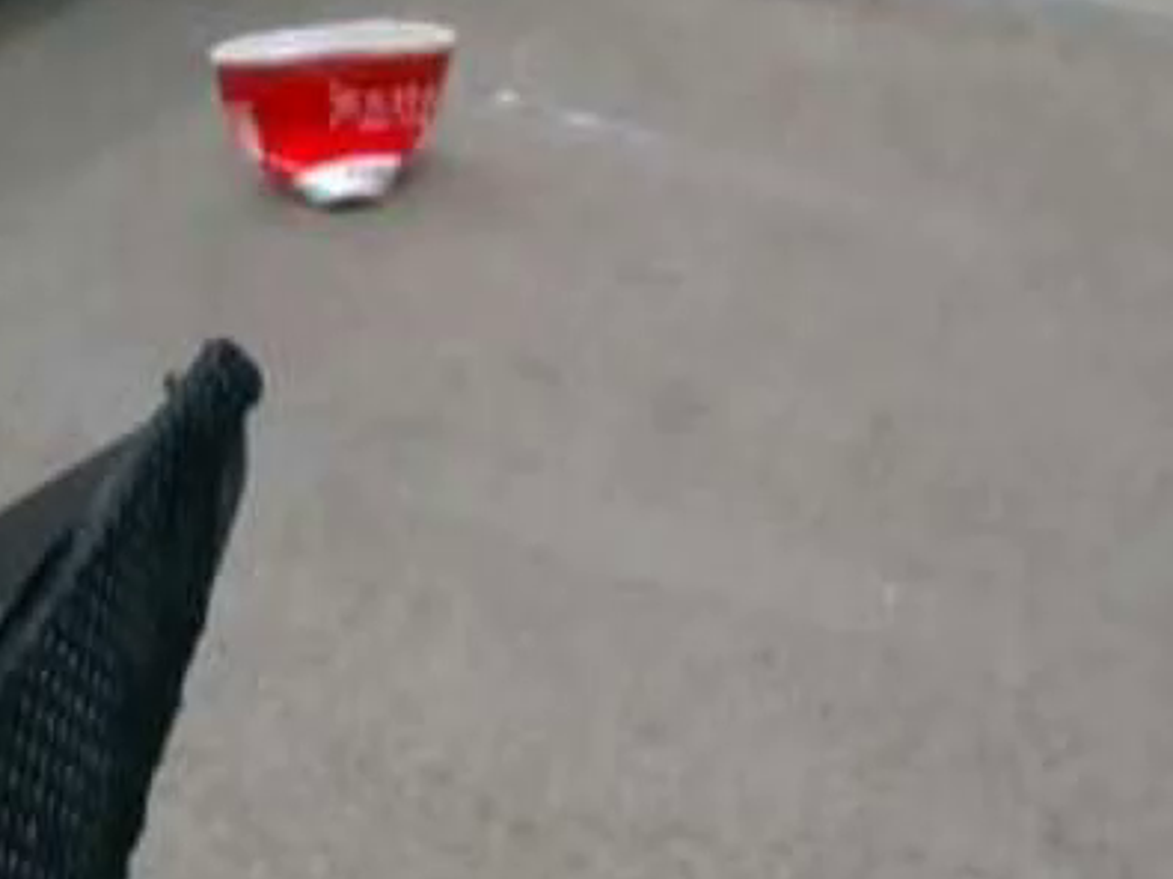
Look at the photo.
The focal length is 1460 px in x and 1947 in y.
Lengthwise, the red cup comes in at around 13.6 centimetres.
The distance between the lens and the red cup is 95.2 centimetres.
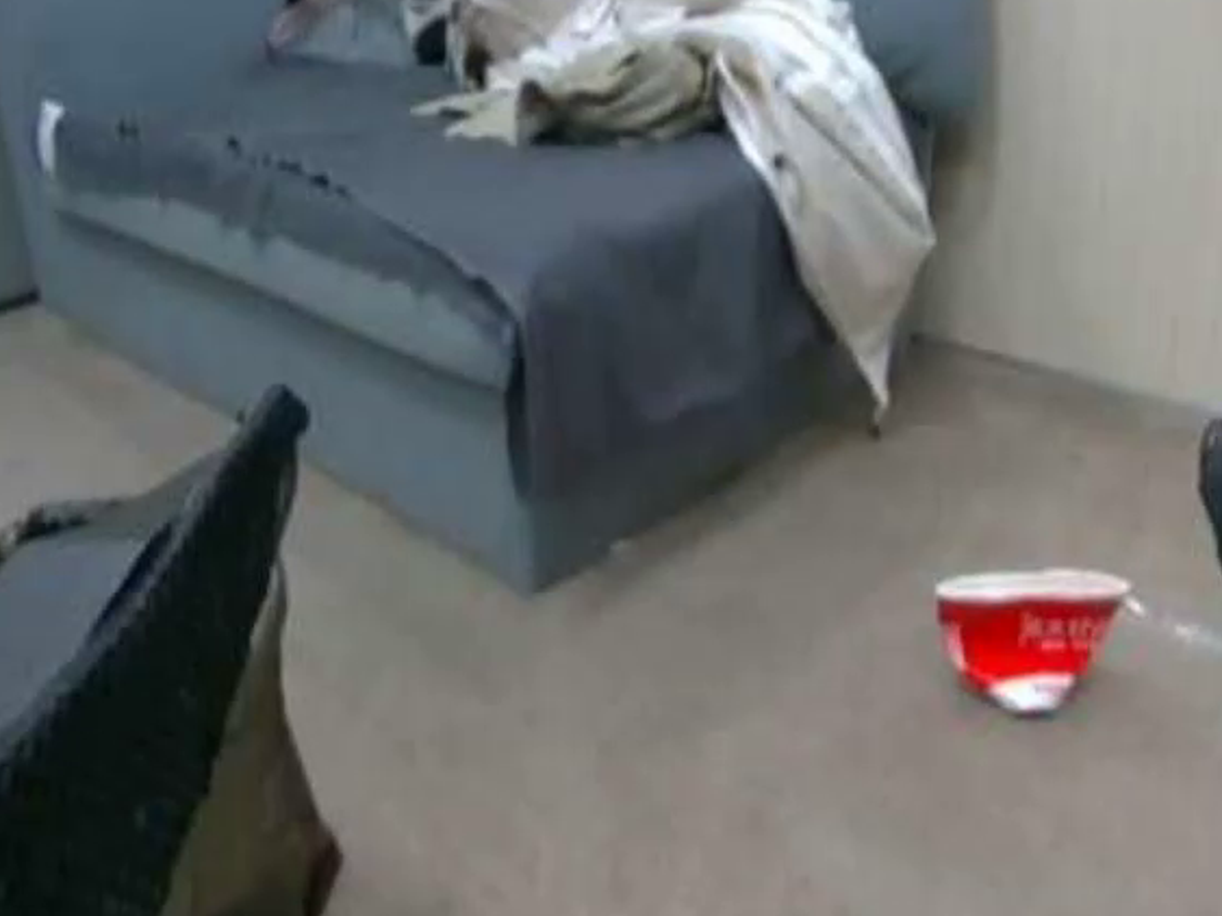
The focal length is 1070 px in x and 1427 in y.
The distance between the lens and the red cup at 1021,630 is 87.7 centimetres.
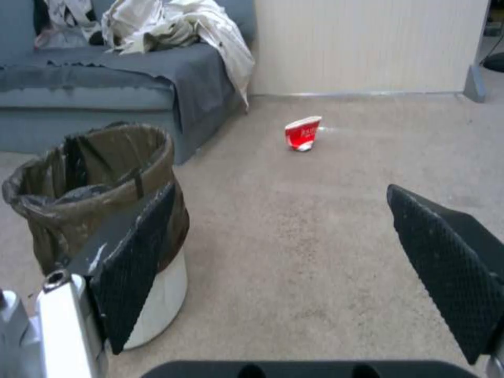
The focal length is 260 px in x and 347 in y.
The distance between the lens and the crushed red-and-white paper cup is 95.0 centimetres.
